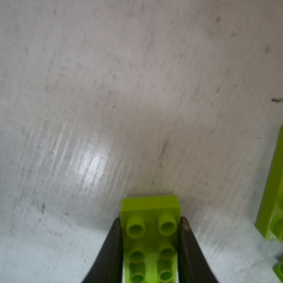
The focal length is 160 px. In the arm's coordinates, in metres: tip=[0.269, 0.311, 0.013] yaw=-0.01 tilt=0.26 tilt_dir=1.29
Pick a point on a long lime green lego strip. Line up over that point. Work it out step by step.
Long lime green lego strip: at (150, 208)
Spot straight below the gripper: (151, 228)
Offset right in the image ≈ -0.001 m
Offset up in the image ≈ 0.018 m
Image right, in the arm's axes = (cos(yaw), sin(yaw)) = (cos(-0.01), sin(-0.01)) = (1.000, -0.010)
Image up, in the arm's axes = (-sin(yaw), cos(yaw)) = (0.010, 1.000)
Move = offset right · image right + offset up · image up = -0.001 · (1.000, -0.010) + 0.018 · (0.010, 1.000) = (-0.001, 0.018) m
Goal = tip + move = (0.269, 0.311) + (-0.001, 0.018) = (0.268, 0.329) m
Length of the move = √((-0.001)² + 0.018²) = 0.018 m
Already lined up (within 0.02 m)? 0.018 < 0.02, so yes
